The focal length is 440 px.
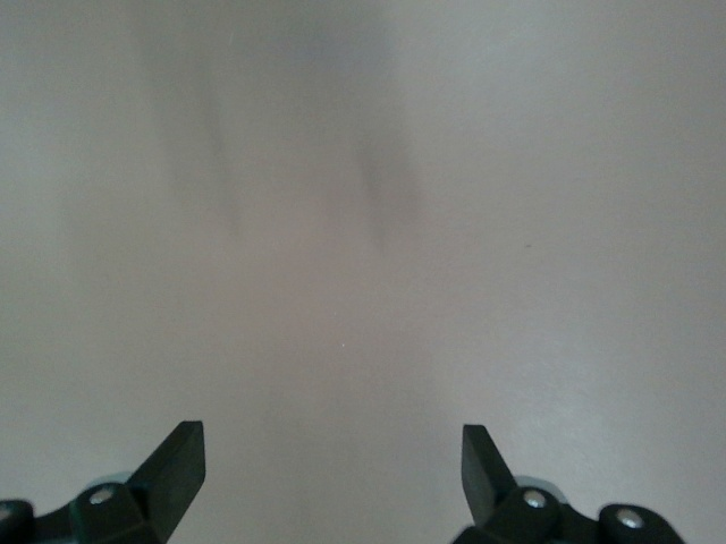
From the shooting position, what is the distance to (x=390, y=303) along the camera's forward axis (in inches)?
11.53

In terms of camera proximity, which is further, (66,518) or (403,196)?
(403,196)

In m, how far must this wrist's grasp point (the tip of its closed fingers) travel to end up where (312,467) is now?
0.18

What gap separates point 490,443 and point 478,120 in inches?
7.85

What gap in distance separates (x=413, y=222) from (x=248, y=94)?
0.447ft

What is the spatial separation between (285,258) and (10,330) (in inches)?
9.41

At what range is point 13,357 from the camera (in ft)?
1.15

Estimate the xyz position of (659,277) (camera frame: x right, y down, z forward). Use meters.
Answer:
(0.178, 0.002, 0.263)

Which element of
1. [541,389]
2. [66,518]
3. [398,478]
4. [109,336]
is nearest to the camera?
[66,518]

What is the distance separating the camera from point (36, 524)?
0.10 metres

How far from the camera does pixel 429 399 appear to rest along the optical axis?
0.30m

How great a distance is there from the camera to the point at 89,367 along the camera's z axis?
13.38 inches

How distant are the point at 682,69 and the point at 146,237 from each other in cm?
35.3

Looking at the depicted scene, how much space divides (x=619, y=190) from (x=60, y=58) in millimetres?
380

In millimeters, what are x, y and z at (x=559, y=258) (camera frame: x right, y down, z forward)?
(120, -9, 271)

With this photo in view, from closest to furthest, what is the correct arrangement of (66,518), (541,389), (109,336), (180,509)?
(66,518), (180,509), (541,389), (109,336)

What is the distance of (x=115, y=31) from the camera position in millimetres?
293

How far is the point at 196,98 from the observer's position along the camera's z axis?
0.957ft

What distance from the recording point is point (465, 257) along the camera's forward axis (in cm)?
28.0

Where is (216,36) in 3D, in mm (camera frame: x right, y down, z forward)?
(-97, -154, 283)

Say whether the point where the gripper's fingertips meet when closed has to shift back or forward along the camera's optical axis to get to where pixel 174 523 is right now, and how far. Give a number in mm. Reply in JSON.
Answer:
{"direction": "back", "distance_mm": 37}

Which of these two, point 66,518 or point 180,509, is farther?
point 180,509

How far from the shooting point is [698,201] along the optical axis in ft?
0.83

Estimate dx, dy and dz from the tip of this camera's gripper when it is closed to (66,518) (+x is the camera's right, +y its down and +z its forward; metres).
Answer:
(-0.059, -0.003, -0.063)

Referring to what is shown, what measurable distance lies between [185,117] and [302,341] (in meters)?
0.17

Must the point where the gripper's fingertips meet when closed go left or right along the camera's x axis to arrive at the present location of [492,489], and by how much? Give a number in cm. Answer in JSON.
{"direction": "right", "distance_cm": 4.4}

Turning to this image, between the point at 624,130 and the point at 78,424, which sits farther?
the point at 78,424
